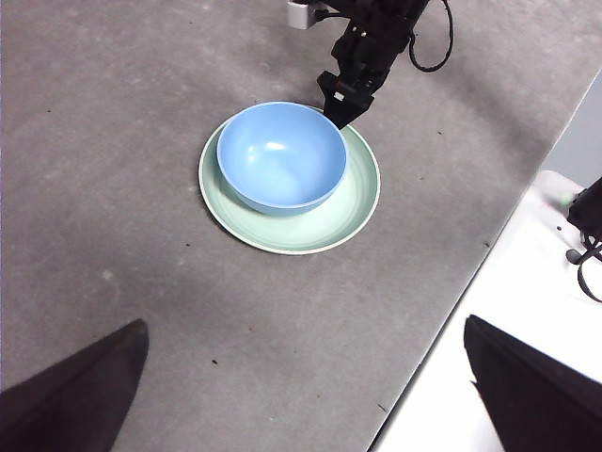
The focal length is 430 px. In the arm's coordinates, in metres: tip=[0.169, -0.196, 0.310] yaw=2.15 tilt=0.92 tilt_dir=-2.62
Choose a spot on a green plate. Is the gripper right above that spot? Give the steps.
Green plate: pixel (314, 231)
Where the gripper would land: (285, 439)
Error right in the picture ≈ 0.027 m
Error up in the picture ≈ 0.201 m
Picture right, in the arm's axes = (cos(yaw), sin(yaw)) = (cos(2.15), sin(2.15)) = (-0.547, 0.837)
Picture up, in the arm's axes = (-sin(yaw), cos(yaw)) = (-0.837, -0.547)
Move = error right × picture right + error up × picture up = 0.027 × (-0.547, 0.837) + 0.201 × (-0.837, -0.547) = (-0.183, -0.087) m
Goal = tip + move = (0.169, -0.196) + (-0.183, -0.087) = (-0.014, -0.283) m
Length of the move = √((-0.183)² + (-0.087)²) = 0.203 m
Lined up (within 0.02 m)? 0.203 ≥ 0.02, so no
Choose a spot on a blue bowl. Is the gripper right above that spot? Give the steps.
Blue bowl: pixel (283, 155)
Where the gripper would land: (285, 439)
Error right in the picture ≈ -0.009 m
Error up in the picture ≈ 0.297 m
Picture right, in the arm's axes = (cos(yaw), sin(yaw)) = (cos(2.15), sin(2.15)) = (-0.547, 0.837)
Picture up, in the arm's axes = (-sin(yaw), cos(yaw)) = (-0.837, -0.547)
Move = error right × picture right + error up × picture up = -0.009 × (-0.547, 0.837) + 0.297 × (-0.837, -0.547) = (-0.244, -0.170) m
Goal = tip + move = (0.169, -0.196) + (-0.244, -0.170) = (-0.075, -0.366) m
Length of the move = √((-0.244)² + (-0.170)²) = 0.297 m
Lined up (within 0.02 m)? 0.297 ≥ 0.02, so no
